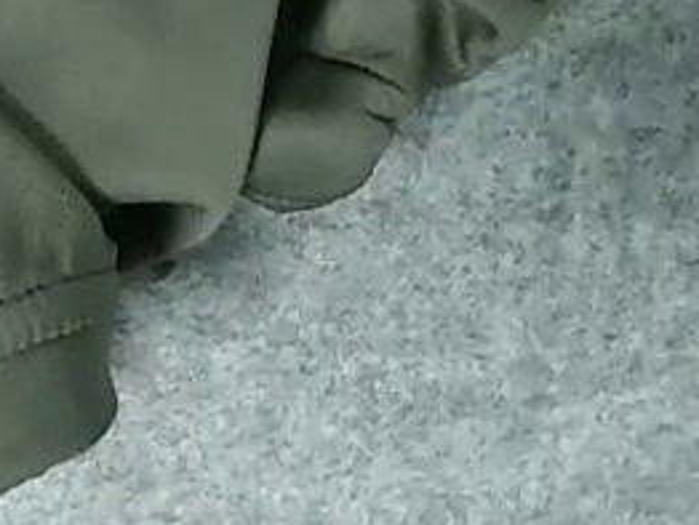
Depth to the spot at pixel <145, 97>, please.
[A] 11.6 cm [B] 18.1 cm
[B]
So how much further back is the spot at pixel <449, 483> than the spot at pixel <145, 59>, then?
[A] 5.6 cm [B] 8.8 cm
[A]
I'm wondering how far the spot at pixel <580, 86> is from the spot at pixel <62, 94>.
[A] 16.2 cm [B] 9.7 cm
[B]
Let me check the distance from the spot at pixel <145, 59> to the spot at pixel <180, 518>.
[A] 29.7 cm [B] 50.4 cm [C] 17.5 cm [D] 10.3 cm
[D]
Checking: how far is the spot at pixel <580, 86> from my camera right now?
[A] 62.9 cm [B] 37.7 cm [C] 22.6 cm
[C]
